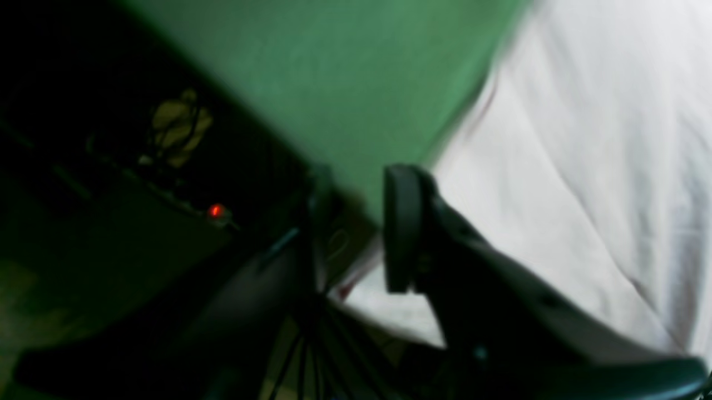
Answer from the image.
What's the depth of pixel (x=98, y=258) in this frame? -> From the lens, pixel (x=98, y=258) is about 69 centimetres away.
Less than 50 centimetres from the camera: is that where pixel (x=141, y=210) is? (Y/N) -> N
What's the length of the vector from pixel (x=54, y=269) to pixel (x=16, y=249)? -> The segment joining pixel (x=54, y=269) and pixel (x=16, y=249) has a length of 8 centimetres.
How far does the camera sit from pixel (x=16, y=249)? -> The depth of pixel (x=16, y=249) is 63 centimetres.
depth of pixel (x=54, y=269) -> The camera sees pixel (x=54, y=269) at a depth of 66 centimetres.
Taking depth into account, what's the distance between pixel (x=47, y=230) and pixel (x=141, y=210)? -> Measured in 3D, the distance from pixel (x=47, y=230) to pixel (x=141, y=210) is 18 centimetres.
